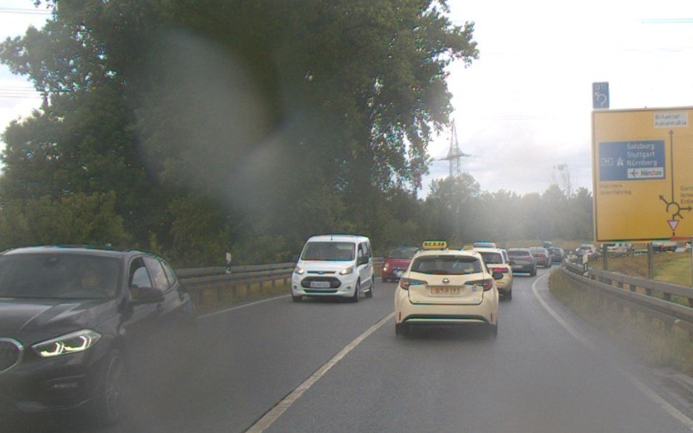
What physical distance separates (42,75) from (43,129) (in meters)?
5.24

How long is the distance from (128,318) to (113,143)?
223 ft

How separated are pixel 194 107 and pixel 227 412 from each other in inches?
2506

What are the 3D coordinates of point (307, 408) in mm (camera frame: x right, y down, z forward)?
(-365, 1729, 10427)

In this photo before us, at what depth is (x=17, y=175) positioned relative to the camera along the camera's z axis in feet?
248

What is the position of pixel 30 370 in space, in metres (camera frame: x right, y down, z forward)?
(-2.60, 1.22, 9.40)

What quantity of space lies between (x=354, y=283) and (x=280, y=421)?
20.6 meters

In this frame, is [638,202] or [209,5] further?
[209,5]

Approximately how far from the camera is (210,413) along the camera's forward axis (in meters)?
10.0

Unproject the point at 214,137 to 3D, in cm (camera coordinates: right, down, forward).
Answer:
(-816, -467, 6987)

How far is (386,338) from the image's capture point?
58.7ft

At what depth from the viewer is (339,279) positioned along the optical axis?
98.9 feet

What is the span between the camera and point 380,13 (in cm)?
6706

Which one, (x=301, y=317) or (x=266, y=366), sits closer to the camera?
(x=266, y=366)

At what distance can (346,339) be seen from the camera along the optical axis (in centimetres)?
1787

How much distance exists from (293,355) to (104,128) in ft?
206

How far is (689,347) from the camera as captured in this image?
1483 cm

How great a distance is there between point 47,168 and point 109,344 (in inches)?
2646

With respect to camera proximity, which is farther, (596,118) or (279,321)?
(596,118)

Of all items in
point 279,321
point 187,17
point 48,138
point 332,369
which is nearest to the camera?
point 332,369

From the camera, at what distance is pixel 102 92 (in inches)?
3156

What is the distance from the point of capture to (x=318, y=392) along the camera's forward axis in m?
11.5

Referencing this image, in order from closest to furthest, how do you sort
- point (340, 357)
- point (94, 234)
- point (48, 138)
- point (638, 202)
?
point (340, 357)
point (94, 234)
point (638, 202)
point (48, 138)
